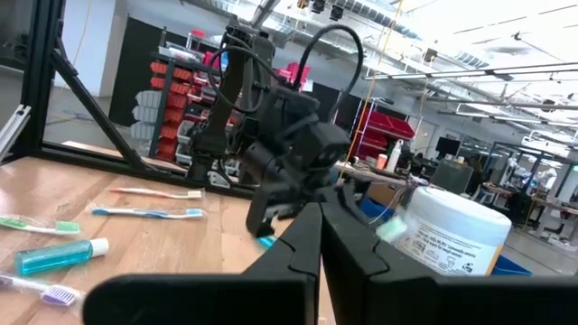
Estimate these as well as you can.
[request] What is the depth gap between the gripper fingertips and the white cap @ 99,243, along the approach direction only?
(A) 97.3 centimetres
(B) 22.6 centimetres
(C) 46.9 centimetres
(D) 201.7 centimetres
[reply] B
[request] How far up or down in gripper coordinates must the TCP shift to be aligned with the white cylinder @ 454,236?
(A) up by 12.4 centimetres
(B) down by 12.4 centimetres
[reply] B
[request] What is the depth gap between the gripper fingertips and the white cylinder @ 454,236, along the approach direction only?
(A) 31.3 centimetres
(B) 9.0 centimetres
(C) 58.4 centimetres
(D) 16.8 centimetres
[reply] D
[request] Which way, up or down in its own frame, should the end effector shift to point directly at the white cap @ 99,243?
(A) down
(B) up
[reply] A
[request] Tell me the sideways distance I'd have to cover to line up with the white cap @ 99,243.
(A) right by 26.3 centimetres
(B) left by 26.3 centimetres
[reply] B
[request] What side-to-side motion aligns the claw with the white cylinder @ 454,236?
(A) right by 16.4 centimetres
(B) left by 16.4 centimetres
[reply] A
